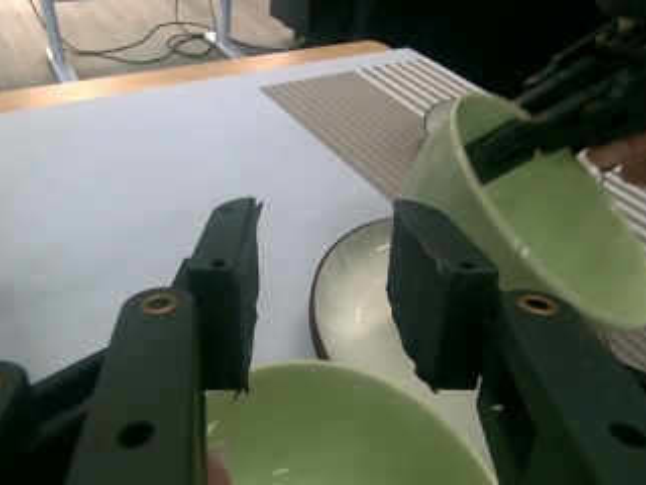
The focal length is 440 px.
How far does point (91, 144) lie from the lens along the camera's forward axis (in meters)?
0.38

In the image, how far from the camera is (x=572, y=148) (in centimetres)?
23.5

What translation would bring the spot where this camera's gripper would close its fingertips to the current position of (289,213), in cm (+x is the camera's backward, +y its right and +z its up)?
(-25.7, -2.6, 2.0)

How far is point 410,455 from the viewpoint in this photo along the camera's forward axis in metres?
0.18

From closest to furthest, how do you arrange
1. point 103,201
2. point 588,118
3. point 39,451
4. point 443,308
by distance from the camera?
point 39,451 < point 443,308 < point 588,118 < point 103,201

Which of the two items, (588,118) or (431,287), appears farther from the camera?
(588,118)

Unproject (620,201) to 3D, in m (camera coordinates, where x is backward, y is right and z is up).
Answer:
(-0.466, 0.305, 0.043)

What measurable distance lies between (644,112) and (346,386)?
0.599 ft

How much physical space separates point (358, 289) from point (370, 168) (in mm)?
172

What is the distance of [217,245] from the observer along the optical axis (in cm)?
8.4

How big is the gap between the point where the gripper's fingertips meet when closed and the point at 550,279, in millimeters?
105

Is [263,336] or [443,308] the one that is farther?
[263,336]

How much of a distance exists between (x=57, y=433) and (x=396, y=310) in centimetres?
7.2

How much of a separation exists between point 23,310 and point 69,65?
181.4 centimetres

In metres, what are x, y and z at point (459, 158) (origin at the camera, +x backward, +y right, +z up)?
(-0.180, 0.055, 0.034)

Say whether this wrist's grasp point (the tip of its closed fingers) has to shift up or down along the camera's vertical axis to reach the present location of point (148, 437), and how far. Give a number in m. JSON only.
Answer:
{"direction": "down", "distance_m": 0.028}

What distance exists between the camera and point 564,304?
0.248 ft

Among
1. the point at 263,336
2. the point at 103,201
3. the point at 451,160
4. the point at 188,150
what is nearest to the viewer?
the point at 451,160

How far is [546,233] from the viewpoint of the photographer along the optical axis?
246 millimetres

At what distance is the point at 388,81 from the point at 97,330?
47.9cm

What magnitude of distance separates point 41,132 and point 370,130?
327 millimetres

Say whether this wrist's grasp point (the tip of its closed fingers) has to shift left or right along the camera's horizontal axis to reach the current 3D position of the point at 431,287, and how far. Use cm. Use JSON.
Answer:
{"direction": "right", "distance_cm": 2.2}

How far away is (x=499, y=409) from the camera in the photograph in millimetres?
74

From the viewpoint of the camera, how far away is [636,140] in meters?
0.22

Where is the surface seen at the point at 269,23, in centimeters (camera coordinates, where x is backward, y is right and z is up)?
(-248.3, -30.9, 125.6)

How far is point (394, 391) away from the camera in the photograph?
17.0 centimetres

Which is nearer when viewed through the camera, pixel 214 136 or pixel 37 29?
pixel 214 136
